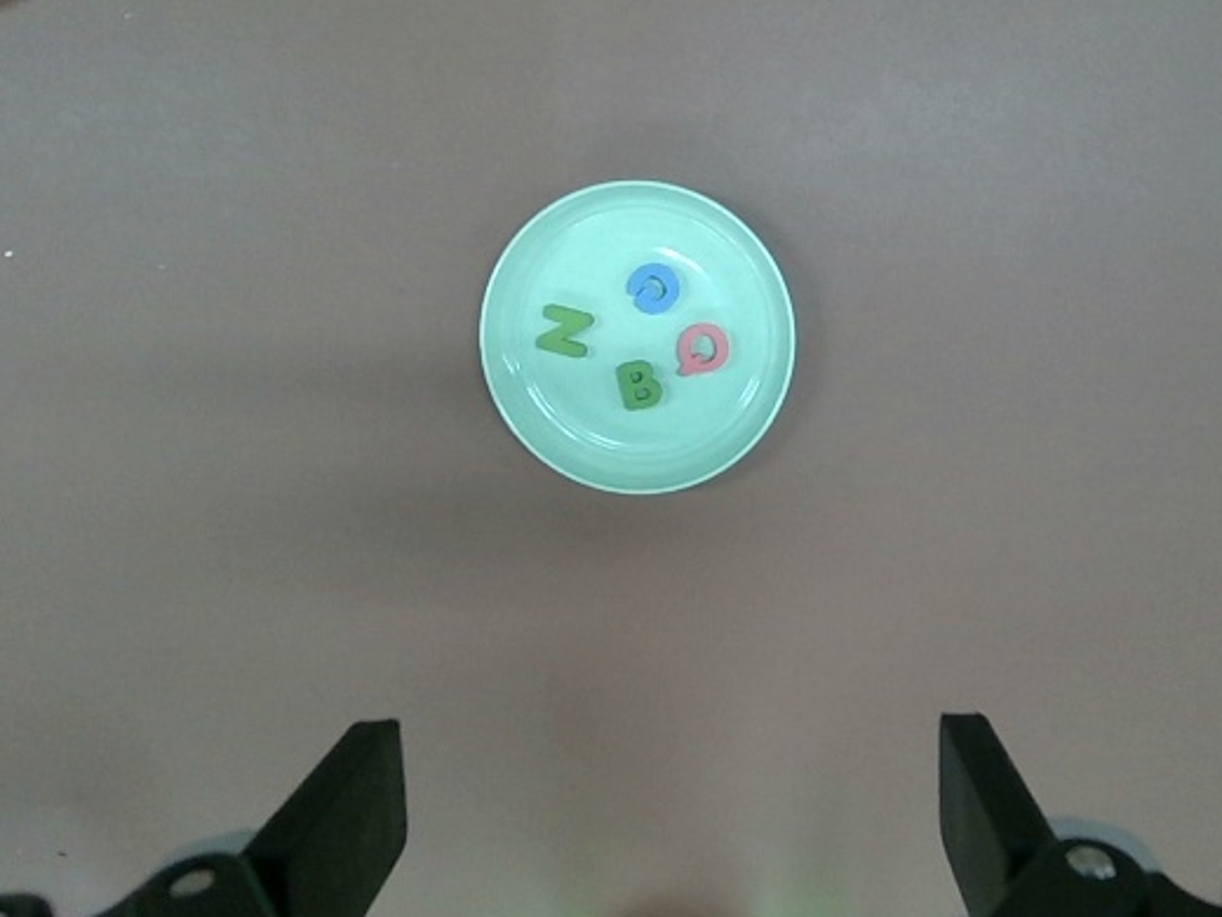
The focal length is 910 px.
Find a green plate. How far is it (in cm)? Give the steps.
Location: (635, 313)
Endpoints: (480, 337), (793, 337)
Size in pixels = 793 - 480 = 313 px
Real size ≈ 19.7 cm
Distance from the camera = focal length × real size / size in pixels = 910 × 19.7 / 313 = 57.3 cm
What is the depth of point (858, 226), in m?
0.582
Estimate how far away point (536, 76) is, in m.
0.569
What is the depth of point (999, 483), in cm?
61.0
